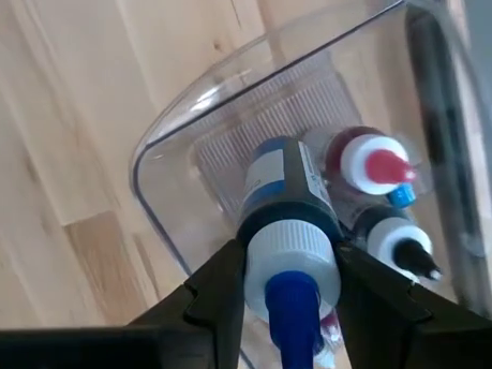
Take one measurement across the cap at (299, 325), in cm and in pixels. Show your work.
Actual size: about 1.1 cm
Edges: (270, 329), (318, 324)
Apparent size = sqrt((318 - 270)^2 + (329 - 324)^2) = 48 px
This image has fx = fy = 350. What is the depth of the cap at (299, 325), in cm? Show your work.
Distance from the camera = focal length * actual size / apparent size = 350 * 1.1 / 48 = 8.0 cm
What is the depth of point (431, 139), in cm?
25.7
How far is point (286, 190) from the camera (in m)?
0.112
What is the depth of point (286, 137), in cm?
16.1
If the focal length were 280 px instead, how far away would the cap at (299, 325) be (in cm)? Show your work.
Distance from the camera = focal length * actual size / apparent size = 280 * 1.1 / 48 = 6.4 cm
